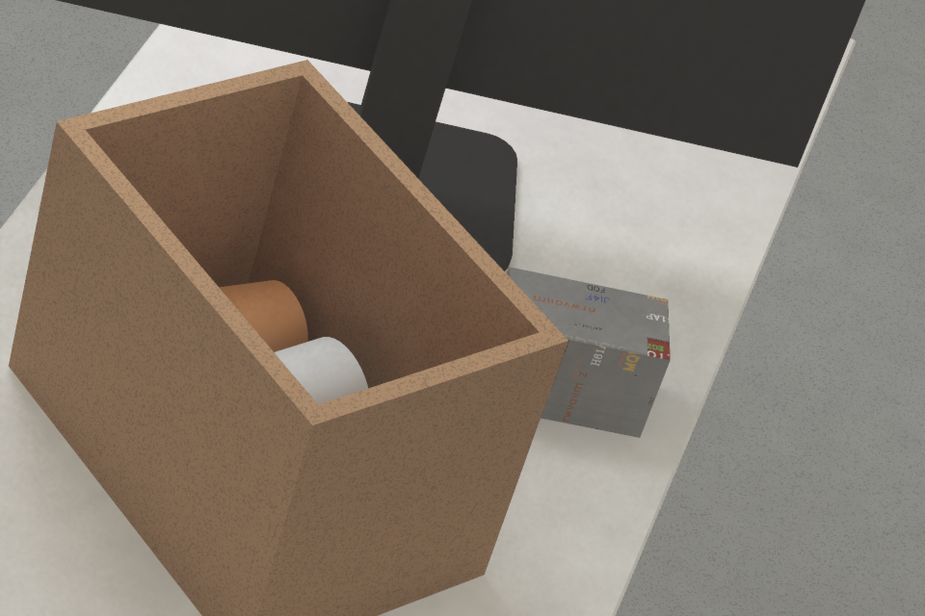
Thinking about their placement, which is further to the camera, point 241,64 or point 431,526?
point 241,64

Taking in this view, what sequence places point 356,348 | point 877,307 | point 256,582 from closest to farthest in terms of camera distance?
point 256,582, point 356,348, point 877,307

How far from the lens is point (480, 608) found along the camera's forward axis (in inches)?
80.19

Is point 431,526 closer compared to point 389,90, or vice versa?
point 431,526

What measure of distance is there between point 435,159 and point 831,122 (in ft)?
5.679

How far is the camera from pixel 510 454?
197.3 centimetres

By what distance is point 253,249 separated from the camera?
7.087 ft

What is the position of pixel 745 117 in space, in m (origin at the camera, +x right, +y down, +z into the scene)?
(0.213, -0.143, 2.285)

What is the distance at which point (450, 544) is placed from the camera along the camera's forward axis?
2.005m

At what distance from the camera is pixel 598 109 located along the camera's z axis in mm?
2286

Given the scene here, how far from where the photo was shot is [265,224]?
2.145 metres

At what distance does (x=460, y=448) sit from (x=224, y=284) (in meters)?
0.310

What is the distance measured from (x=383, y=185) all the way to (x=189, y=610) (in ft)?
1.013

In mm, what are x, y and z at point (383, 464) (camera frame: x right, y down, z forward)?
(-49, 97, 1886)

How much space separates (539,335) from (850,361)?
1792 millimetres

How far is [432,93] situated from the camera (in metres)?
2.251

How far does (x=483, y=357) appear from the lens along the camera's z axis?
188.9 centimetres

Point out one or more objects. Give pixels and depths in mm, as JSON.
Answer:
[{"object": "box", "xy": [602, 351], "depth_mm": 2149}]
